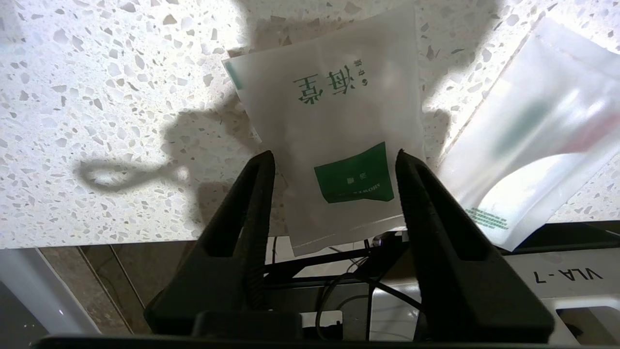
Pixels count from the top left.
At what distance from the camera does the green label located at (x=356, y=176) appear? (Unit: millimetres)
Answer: 150 mm
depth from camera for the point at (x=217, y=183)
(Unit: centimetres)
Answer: 14.9 cm
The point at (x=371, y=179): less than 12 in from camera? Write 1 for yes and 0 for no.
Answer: 1
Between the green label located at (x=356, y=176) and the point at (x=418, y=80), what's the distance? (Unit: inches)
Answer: 2.0 in
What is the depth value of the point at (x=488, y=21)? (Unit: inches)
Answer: 4.6 in
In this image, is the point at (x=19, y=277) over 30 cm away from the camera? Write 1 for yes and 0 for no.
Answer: 1
